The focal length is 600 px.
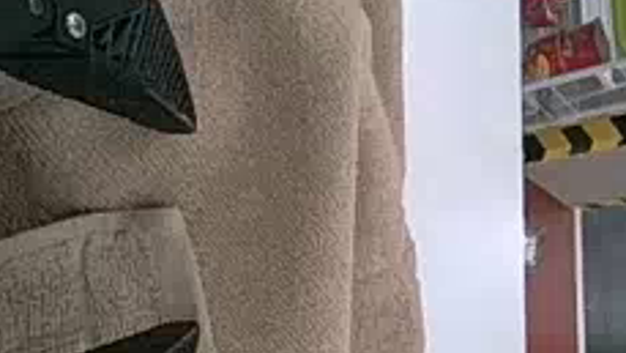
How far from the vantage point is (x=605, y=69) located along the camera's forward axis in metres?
1.391

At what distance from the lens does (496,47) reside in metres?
0.493

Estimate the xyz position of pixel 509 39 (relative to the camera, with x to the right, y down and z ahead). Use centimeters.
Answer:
(17.3, -12.1, 51.3)

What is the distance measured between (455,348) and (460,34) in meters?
0.238

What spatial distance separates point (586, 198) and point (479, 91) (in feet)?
8.205

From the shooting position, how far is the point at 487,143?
0.454 meters

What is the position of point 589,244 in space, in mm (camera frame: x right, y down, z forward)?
(1534, 375, 3097)

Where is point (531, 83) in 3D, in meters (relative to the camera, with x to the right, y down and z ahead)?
(0.578, -0.248, 1.523)

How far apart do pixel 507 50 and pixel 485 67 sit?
4.8 centimetres

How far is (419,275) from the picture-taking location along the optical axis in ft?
1.184

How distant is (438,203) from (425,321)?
0.081m

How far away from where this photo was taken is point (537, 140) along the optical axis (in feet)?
7.436

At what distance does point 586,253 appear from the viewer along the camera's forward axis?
3052mm

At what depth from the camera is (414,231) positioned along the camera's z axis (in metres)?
0.365

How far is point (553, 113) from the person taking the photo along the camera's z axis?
5.481ft

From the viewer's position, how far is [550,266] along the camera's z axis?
8.635 ft
